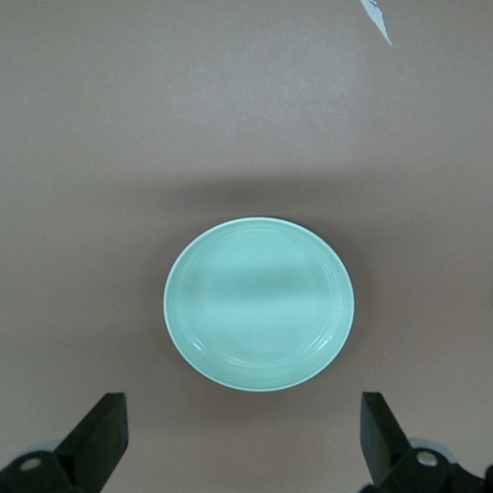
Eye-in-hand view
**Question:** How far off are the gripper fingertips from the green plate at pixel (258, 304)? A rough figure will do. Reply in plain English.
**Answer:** I estimate 272 millimetres.

